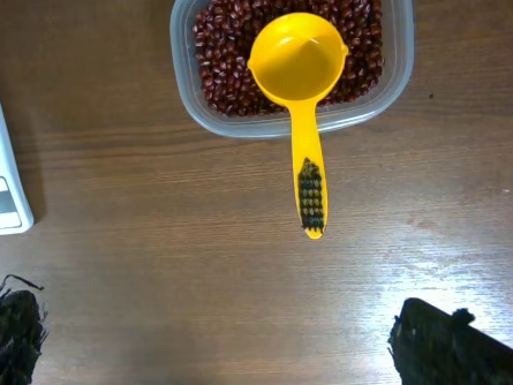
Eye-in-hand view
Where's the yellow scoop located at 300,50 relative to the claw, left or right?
right

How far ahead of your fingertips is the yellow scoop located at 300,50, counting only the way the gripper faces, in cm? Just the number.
21.4

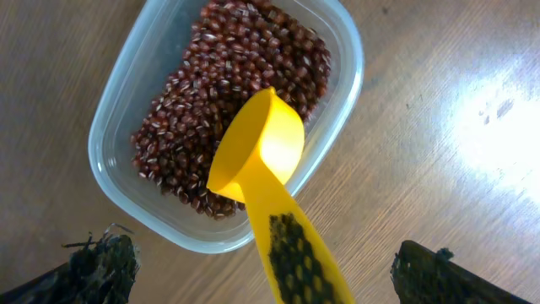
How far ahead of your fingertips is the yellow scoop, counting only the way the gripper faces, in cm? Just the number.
4.4

